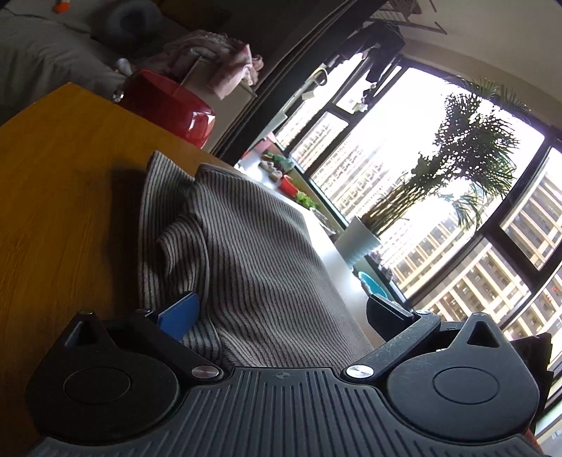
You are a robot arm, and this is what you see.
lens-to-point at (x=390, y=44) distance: 217 cm.
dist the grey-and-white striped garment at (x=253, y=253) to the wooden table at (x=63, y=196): 15 cm.
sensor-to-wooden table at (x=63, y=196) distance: 14 cm.
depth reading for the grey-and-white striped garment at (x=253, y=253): 20 cm.
